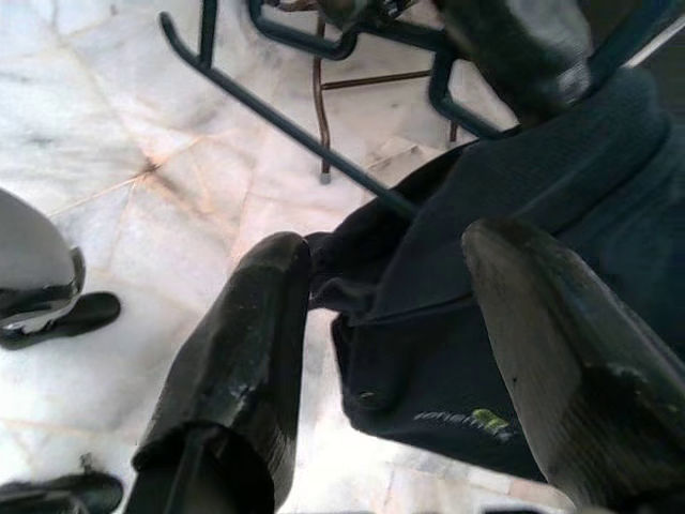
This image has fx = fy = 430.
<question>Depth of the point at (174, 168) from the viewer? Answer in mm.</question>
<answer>881 millimetres</answer>
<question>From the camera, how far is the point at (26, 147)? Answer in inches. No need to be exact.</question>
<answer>32 inches</answer>
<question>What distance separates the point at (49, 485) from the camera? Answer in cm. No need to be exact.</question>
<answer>64 centimetres</answer>
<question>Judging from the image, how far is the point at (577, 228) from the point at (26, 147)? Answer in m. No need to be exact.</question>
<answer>0.96 metres</answer>
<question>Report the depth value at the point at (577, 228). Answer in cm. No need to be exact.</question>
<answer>12 centimetres</answer>
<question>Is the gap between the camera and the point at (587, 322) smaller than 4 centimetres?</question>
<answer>no</answer>
